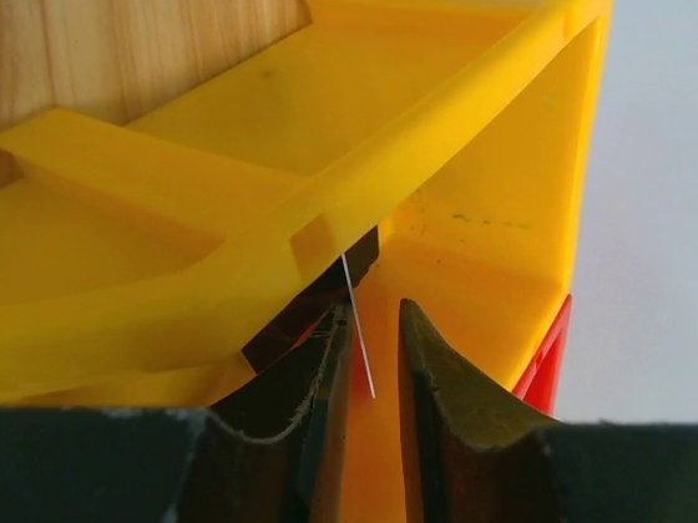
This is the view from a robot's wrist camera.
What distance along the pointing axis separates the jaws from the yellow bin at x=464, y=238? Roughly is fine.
About 5 cm.
